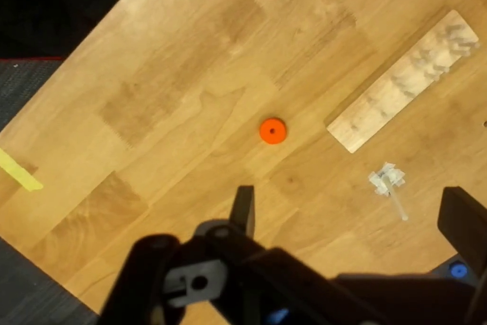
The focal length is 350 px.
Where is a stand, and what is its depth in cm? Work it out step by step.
Location: (403, 81)
Opposite edges: (389, 67), (415, 97)
Apparent span = √((415 − 389)² + (97 − 67)²) = 40 px
Physical span ≈ 5.4 cm
Depth = focal length × physical span / apparent span = 350 × 5.4 / 40 = 47.3 cm
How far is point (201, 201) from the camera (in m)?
0.531
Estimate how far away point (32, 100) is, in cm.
48.8
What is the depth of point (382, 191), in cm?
51.9
